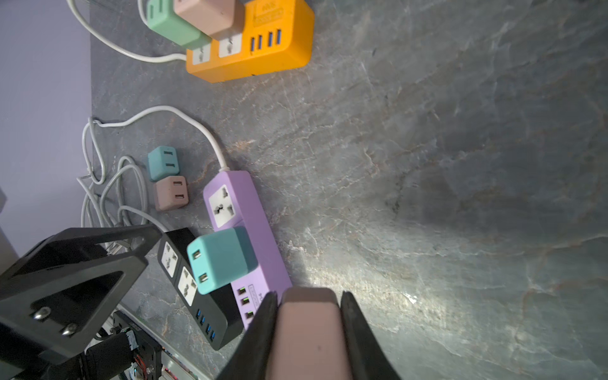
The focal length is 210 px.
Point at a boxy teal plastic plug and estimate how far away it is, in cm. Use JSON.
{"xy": [220, 252], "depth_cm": 17.4}
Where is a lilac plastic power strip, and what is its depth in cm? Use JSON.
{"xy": [269, 277], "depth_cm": 20.0}
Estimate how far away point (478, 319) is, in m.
0.137
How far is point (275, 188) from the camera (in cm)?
22.6
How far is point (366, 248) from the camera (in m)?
0.175
